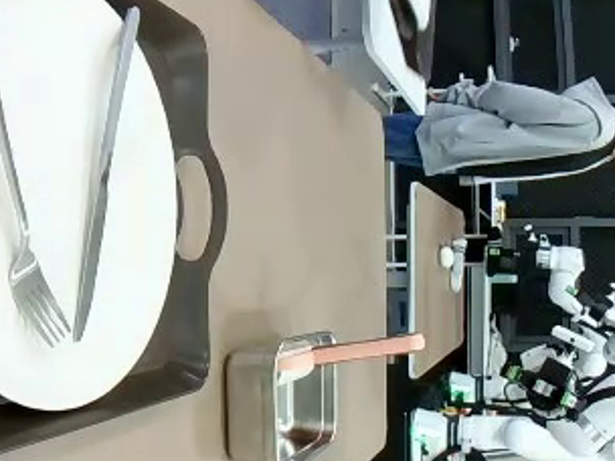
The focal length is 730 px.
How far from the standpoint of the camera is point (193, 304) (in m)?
0.570

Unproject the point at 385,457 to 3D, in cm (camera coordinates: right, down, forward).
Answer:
(23.1, 67.7, 211.2)

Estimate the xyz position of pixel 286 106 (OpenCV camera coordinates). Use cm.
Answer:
(-2.5, -14.4, 84.0)

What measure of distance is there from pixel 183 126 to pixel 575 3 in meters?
4.768

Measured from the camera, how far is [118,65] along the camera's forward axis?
473mm

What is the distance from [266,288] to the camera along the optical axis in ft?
2.513

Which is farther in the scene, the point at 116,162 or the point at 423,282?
the point at 423,282

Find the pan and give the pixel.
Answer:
[284, 405]

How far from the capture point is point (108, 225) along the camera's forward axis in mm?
473

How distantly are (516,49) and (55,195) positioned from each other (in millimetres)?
4848

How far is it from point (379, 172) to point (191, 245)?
701mm

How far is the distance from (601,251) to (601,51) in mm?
1354

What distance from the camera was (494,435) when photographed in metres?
2.099

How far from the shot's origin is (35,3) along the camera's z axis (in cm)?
39.5

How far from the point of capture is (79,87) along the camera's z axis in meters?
0.442

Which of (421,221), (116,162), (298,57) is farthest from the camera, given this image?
(421,221)

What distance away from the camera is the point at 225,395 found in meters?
0.663

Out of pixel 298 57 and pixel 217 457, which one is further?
pixel 298 57
